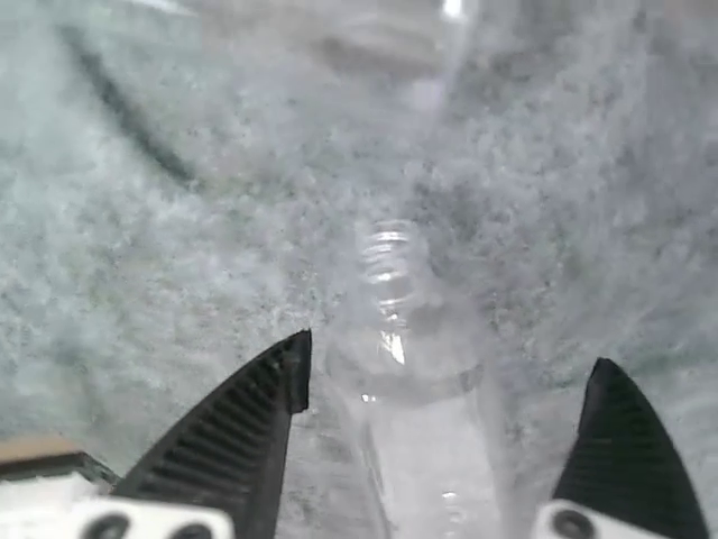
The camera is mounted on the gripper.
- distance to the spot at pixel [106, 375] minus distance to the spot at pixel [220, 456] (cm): 6.7
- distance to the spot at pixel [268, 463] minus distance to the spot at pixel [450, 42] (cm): -2.1
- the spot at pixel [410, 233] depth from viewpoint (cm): 13.4
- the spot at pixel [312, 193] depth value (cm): 13.0
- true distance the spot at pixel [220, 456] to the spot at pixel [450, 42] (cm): 9.8
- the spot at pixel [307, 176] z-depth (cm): 12.9
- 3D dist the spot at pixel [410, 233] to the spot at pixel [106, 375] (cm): 10.5
